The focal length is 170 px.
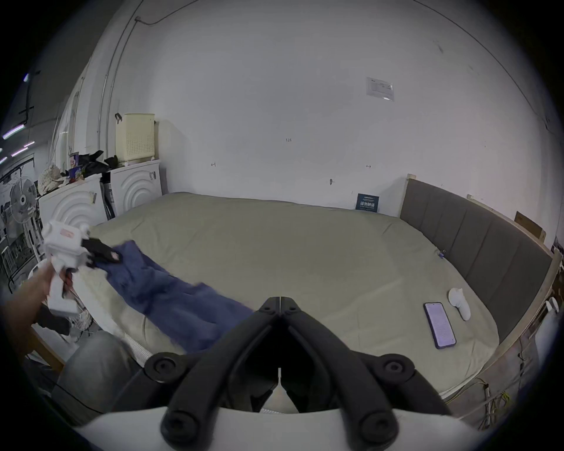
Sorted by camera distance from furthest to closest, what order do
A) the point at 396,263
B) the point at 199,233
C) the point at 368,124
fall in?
the point at 368,124 → the point at 199,233 → the point at 396,263

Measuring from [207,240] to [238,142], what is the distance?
2.971 ft

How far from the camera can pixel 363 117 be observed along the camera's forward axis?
36.99 inches

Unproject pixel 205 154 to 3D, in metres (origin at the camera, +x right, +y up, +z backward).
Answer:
(-0.669, 0.625, -1.274)

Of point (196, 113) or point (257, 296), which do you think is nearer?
point (257, 296)

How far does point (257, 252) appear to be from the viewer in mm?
593

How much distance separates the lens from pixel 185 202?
1113 millimetres

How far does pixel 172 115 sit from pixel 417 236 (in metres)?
2.18

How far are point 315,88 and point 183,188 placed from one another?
147.1 cm

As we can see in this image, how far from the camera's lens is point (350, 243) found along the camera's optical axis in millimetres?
678

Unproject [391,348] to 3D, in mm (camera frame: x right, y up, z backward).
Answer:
(246, -277, -255)

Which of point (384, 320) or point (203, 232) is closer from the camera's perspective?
point (384, 320)

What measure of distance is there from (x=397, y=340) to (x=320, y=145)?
1.18 metres

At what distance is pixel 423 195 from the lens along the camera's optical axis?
2.506ft

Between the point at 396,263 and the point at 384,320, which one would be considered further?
the point at 396,263

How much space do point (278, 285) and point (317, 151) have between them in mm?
1004

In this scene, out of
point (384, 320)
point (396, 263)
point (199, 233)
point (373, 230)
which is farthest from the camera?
point (373, 230)

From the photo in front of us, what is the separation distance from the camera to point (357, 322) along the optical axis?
330mm

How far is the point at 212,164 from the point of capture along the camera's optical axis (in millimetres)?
1297

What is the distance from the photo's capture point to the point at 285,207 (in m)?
1.13

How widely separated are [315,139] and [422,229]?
3.010ft

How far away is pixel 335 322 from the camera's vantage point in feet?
1.10

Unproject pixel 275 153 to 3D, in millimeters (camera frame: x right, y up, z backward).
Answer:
(-48, 543, -1174)
